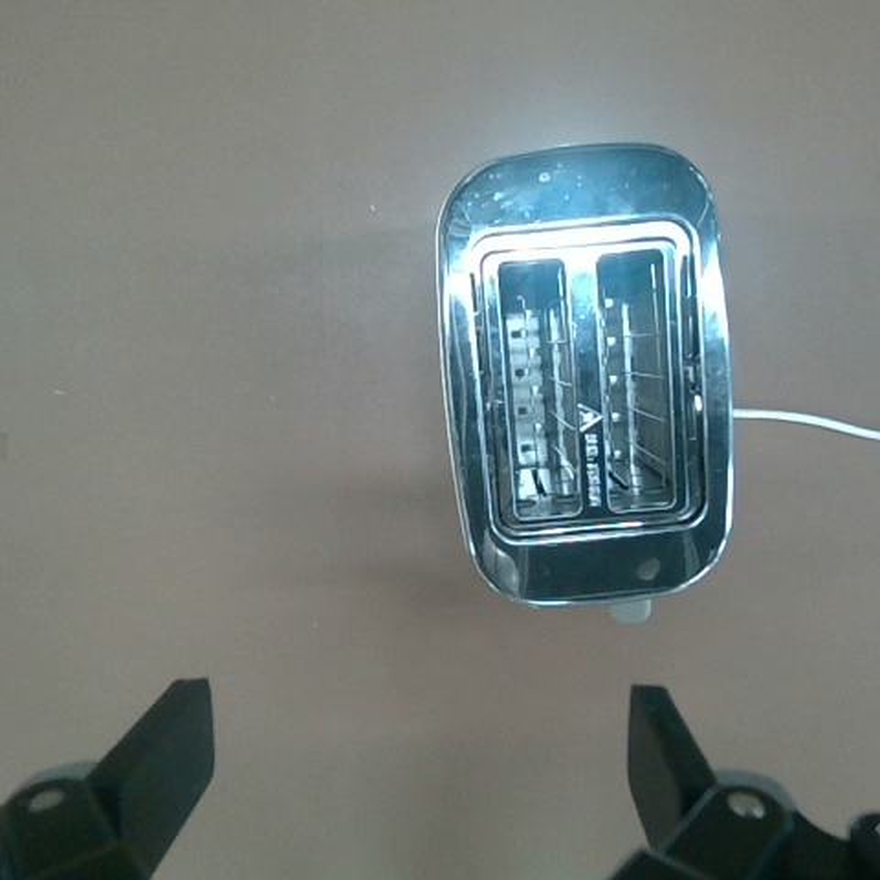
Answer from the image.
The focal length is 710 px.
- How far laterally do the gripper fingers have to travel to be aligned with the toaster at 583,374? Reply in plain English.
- The arm's lateral step to align the jaws with the toaster at 583,374 is 73 millimetres to the right.
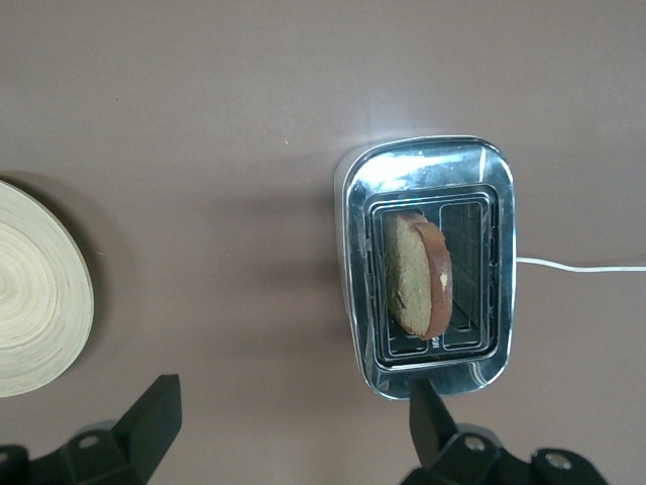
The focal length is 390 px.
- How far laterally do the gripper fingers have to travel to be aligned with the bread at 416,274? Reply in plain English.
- The arm's lateral step to align the jaws with the bread at 416,274 is 88 millimetres to the right.
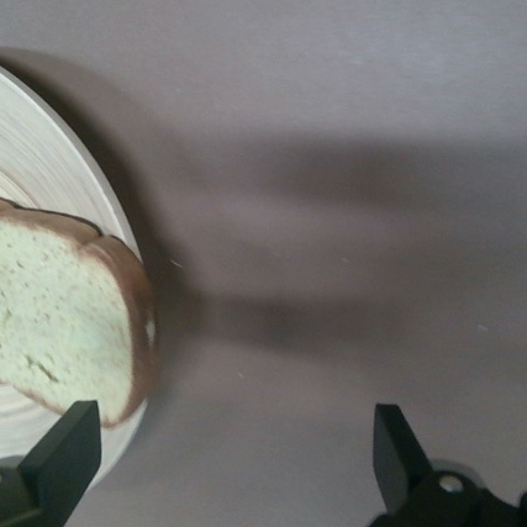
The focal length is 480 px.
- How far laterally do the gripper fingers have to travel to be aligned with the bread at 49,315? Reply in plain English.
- The arm's lateral step to align the jaws with the bread at 49,315 is 109 millimetres to the left.
